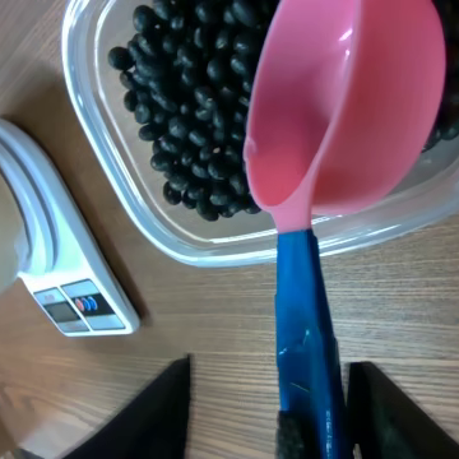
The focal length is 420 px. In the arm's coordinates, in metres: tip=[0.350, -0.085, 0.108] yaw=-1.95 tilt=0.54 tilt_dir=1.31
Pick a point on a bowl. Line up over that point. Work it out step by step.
Bowl: at (453, 171)
Going straight down, the gripper lands at: (413, 198)
Offset right in the picture ≈ 0.023 m
Offset up in the picture ≈ 0.039 m
Picture right, in the arm's axes = (cos(yaw), sin(yaw)) = (cos(-1.95), sin(-1.95)) = (-0.370, -0.929)
Picture up, in the arm's axes = (-sin(yaw), cos(yaw)) = (0.929, -0.370)
Move = offset right × picture right + offset up × picture up = 0.023 × (-0.370, -0.929) + 0.039 × (0.929, -0.370) = (0.028, -0.036) m
Goal = tip + move = (0.350, -0.085) + (0.028, -0.036) = (0.378, -0.121) m
Distance to move = √(0.028² + (-0.036)²) = 0.046 m
Lined up to begin with (within 0.02 m)? 0.046 ≥ 0.02, so no
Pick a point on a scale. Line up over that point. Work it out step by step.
Scale: at (65, 273)
Going straight down, the gripper lands at: (413, 198)
Offset right in the picture ≈ -0.284 m
Offset up in the picture ≈ -0.135 m
Picture right, in the arm's axes = (cos(yaw), sin(yaw)) = (cos(-1.95), sin(-1.95)) = (-0.370, -0.929)
Picture up, in the arm's axes = (-sin(yaw), cos(yaw)) = (0.929, -0.370)
Move = offset right × picture right + offset up × picture up = -0.284 × (-0.370, -0.929) + (-0.135) × (0.929, -0.370) = (-0.020, 0.314) m
Goal = tip + move = (0.350, -0.085) + (-0.020, 0.314) = (0.330, 0.229) m
Distance to move = √((-0.020)² + 0.314²) = 0.315 m
Lined up to begin with (within 0.02 m)? 0.315 ≥ 0.02, so no
